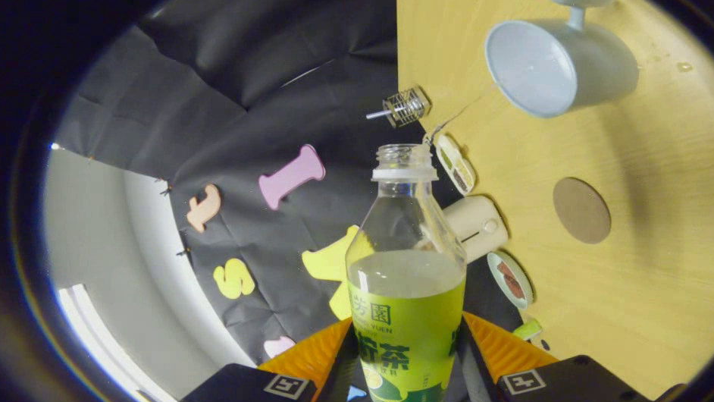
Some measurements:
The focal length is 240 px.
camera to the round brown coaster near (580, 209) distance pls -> Around 9.9 in.
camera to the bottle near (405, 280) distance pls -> Around 3.7 in.
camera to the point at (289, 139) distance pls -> Around 35.2 in.
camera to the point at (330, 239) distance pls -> Around 34.0 in.
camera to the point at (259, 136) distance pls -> Around 36.4 in.
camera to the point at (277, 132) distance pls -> Around 35.7 in.
